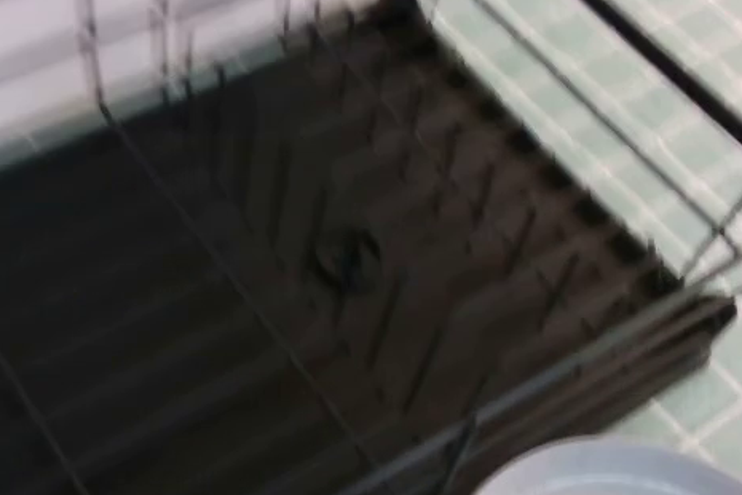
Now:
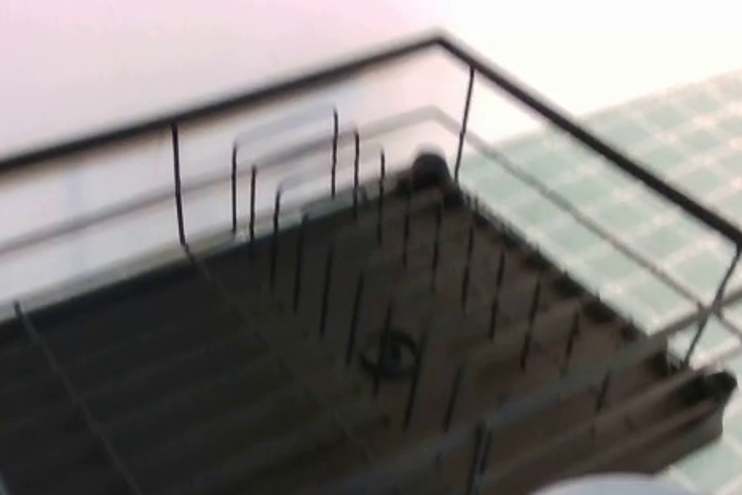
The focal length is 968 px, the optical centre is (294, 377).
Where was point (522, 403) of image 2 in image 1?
[515, 386]
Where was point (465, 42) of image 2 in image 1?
out of view
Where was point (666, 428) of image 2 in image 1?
[654, 362]
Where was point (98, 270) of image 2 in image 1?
[1, 139]
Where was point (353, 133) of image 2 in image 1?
out of view
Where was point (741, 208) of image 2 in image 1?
out of view
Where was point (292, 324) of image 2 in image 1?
[236, 216]
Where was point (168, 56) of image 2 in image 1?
out of view
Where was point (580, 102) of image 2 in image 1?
out of view
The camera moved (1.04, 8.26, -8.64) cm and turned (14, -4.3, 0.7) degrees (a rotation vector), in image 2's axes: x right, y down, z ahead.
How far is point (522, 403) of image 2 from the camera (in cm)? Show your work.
Same point in image 1: (515, 386)
Lens distortion: small
With the camera's turn undone = (515, 386) rotated by (-14, 4.3, -0.7) degrees = (604, 627)
Shift in y = 627 - 403 = 224 px
Pixels from centre = 627 - 377 = 250 px
Depth = (focal length * move down - pixels from centre * move ahead) / shift = (968 * 8.26 - 250 * (-8.64)) / 224 = (7995.68 - (-2160)) / 224 = 10155.68 / 224 = 45.3 cm
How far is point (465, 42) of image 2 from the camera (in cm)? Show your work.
Same point in image 1: out of view, so can't triangulate
Estimated depth: about 75.9 cm
